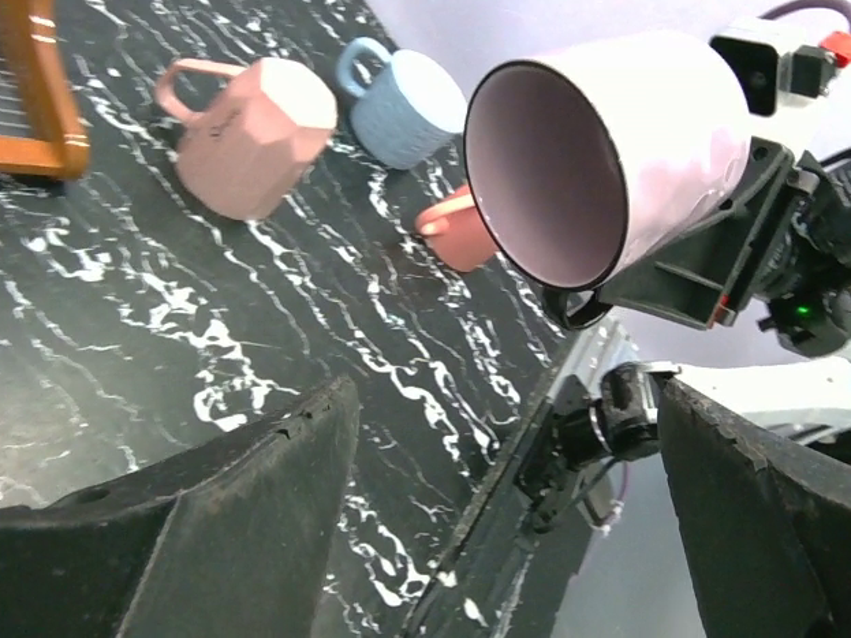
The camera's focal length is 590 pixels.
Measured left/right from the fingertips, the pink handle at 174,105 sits 25.7 cm left.
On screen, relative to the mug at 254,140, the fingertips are lower.
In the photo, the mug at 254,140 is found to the left of the gripper.
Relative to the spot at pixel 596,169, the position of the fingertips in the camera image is lower.
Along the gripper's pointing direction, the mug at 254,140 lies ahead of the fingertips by 27.1 cm.
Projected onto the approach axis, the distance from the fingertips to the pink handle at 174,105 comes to 32.4 cm.
